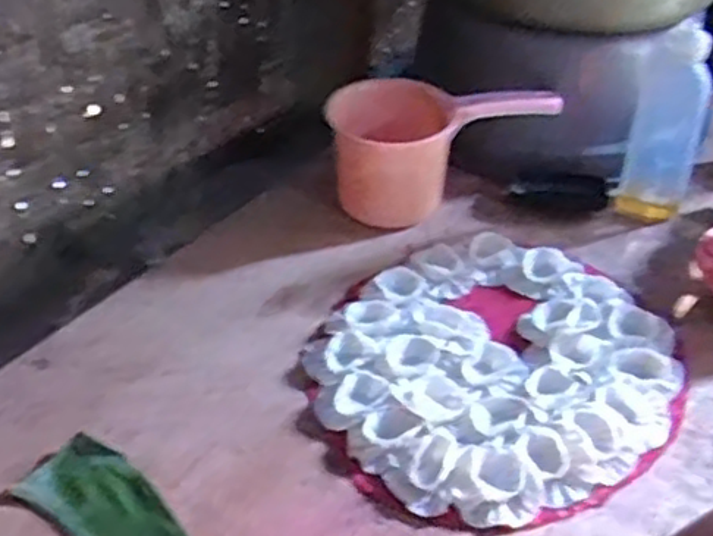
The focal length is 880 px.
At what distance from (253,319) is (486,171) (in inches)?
13.59

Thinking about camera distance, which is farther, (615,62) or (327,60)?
(327,60)

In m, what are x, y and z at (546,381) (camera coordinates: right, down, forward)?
(0.164, 0.097, 0.766)

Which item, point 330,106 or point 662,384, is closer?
point 662,384

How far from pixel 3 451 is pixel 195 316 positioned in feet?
0.698

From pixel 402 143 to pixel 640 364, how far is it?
12.29 inches

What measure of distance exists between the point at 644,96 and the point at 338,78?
0.489 m

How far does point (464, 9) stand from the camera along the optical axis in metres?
1.048

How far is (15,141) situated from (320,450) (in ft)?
1.574

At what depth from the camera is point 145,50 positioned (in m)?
1.022

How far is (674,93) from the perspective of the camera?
0.970m

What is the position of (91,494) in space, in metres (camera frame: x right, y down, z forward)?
(-0.199, 0.170, 0.677)

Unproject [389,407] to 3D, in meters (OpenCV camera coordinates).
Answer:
(0.027, 0.114, 0.733)

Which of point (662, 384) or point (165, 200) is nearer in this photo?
point (662, 384)

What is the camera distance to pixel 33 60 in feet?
2.939

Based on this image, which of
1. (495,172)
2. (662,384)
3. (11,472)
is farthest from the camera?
(495,172)

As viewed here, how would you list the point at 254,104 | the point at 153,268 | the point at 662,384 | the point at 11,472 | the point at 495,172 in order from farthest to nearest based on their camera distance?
the point at 254,104, the point at 495,172, the point at 153,268, the point at 662,384, the point at 11,472

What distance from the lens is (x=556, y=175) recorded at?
1.031 m

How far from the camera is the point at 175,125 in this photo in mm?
1114

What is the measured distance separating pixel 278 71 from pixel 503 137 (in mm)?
365

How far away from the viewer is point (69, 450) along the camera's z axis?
701 millimetres

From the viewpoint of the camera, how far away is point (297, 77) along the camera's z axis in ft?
4.071

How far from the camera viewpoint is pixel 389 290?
34.19 inches
